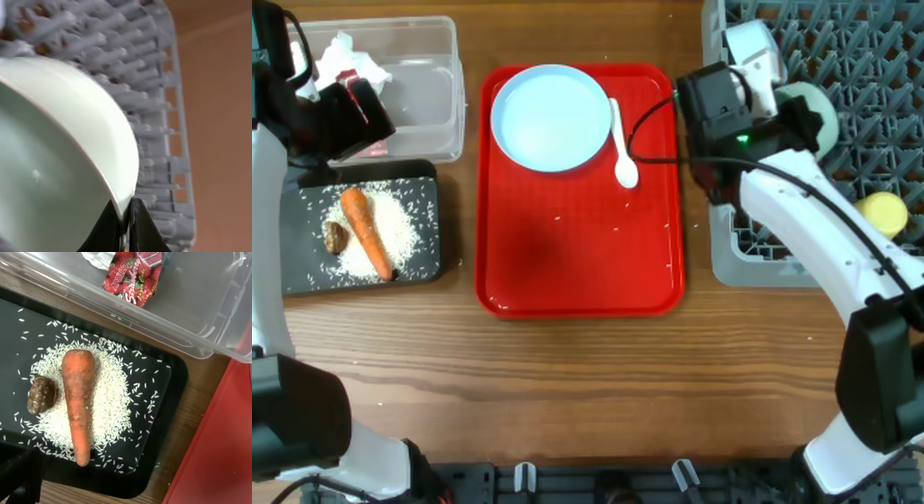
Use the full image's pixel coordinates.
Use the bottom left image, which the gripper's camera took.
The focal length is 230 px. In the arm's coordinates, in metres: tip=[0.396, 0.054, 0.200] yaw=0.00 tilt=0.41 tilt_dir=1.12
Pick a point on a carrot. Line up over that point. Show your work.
Carrot: at (77, 403)
Where the gripper would land: (125, 390)
Offset right in the image ≈ -0.056 m
Offset up in the image ≈ -0.010 m
Image right, in the arm's axes = (cos(yaw), sin(yaw)) = (cos(0.00), sin(0.00)) = (1.000, 0.000)
Image up, in the arm's axes = (-sin(yaw), cos(yaw)) = (0.000, 1.000)
Move = offset right × image right + offset up × image up = -0.056 × (1.000, 0.000) + (-0.010) × (0.000, 1.000) = (-0.056, -0.010) m
New position = tip + move = (0.396, 0.054) + (-0.056, -0.010) = (0.340, 0.044) m
Distance to move = √((-0.056)² + (-0.010)²) = 0.057 m
Already lined up (within 0.02 m)? 0.057 ≥ 0.02, so no
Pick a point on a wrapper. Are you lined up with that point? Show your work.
Wrapper: at (131, 277)
Where the gripper would land: (125, 390)
Offset right in the image ≈ 0.005 m
Offset up in the image ≈ 0.135 m
Image right, in the arm's axes = (cos(yaw), sin(yaw)) = (cos(0.00), sin(0.00)) = (1.000, 0.000)
Image up, in the arm's axes = (-sin(yaw), cos(yaw)) = (0.000, 1.000)
Move = offset right × image right + offset up × image up = 0.005 × (1.000, 0.000) + 0.135 × (0.000, 1.000) = (0.005, 0.135) m
New position = tip + move = (0.396, 0.054) + (0.005, 0.135) = (0.401, 0.189) m
Distance to move = √(0.005² + 0.135²) = 0.135 m
Lined up (within 0.02 m)? 0.135 ≥ 0.02, so no
